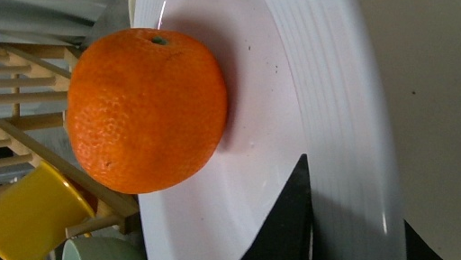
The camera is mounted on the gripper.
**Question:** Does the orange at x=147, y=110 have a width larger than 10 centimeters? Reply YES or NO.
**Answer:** NO

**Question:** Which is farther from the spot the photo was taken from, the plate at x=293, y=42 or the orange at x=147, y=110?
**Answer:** orange

